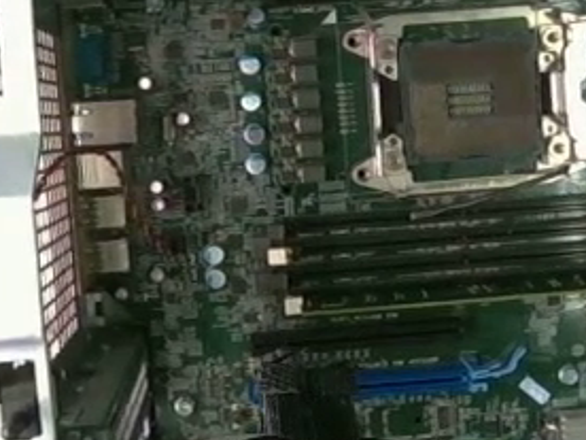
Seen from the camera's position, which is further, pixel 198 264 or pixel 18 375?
pixel 198 264

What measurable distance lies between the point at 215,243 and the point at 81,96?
8.2cm

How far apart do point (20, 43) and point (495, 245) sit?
22.2cm

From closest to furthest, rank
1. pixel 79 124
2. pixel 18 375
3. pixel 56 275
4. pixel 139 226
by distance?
1. pixel 18 375
2. pixel 56 275
3. pixel 79 124
4. pixel 139 226

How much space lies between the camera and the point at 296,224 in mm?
351

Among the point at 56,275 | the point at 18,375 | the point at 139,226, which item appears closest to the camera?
the point at 18,375

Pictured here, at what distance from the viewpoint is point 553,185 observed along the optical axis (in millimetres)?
359

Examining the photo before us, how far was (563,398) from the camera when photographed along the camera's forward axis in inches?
14.63

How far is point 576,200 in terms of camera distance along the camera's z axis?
359 mm

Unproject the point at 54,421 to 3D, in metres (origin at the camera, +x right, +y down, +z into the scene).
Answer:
(-0.059, 0.050, 0.209)

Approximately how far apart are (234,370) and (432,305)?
8.7 cm

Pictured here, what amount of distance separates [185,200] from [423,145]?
0.102m

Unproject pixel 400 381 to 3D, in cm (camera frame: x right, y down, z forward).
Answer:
(4.5, 6.8, 36.4)

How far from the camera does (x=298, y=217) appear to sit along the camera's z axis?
351mm

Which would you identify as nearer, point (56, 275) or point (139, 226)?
point (56, 275)

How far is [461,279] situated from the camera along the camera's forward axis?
0.357 meters

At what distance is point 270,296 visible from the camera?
0.358m

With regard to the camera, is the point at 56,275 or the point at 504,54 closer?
the point at 56,275

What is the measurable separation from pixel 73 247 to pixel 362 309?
119 millimetres

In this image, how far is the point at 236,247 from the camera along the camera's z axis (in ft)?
1.164

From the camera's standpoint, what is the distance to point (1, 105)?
211 mm

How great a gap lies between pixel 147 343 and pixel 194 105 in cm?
10.2

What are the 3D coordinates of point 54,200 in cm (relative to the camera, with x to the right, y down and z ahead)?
(-8.3, -0.7, 28.8)
